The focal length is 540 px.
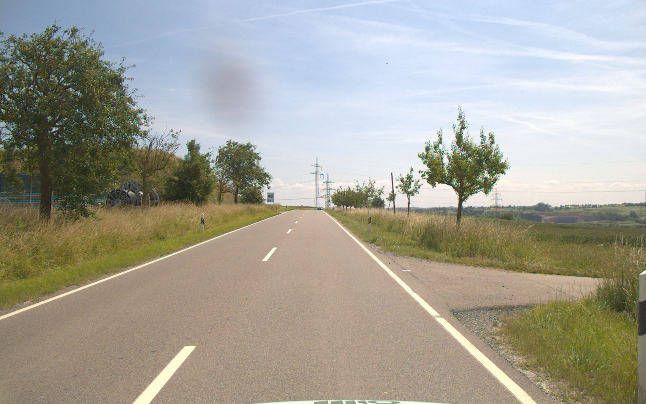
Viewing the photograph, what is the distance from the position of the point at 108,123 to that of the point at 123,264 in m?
7.42

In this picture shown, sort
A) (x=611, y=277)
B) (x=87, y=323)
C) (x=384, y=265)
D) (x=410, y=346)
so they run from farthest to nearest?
1. (x=384, y=265)
2. (x=611, y=277)
3. (x=87, y=323)
4. (x=410, y=346)

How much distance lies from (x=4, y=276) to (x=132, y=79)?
842 cm

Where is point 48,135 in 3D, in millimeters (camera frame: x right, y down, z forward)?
(-7918, -1701, 15365)

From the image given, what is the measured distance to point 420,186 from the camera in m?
31.8

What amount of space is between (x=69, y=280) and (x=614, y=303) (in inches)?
392

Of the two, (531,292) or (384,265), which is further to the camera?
(384,265)

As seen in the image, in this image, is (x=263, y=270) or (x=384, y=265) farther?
(x=384, y=265)

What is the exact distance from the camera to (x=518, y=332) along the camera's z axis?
6.65 m

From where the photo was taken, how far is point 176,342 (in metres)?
5.99

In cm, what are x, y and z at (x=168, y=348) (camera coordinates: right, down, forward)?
(-167, 150, 569)

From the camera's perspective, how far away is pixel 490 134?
20392 millimetres

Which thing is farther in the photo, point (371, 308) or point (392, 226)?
point (392, 226)

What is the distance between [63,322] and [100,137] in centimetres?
1066

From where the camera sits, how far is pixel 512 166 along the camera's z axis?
21748 mm

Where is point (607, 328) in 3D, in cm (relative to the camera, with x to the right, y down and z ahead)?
(341, 151, 664)

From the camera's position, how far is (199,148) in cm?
3970

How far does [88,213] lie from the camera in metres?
18.0

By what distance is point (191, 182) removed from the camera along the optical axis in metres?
38.1

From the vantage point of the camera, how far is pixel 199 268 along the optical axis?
41.7 ft

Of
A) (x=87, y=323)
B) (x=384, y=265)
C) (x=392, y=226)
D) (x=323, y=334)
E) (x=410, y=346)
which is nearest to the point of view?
(x=410, y=346)

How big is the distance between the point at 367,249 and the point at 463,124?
675 cm

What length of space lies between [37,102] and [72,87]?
175 cm
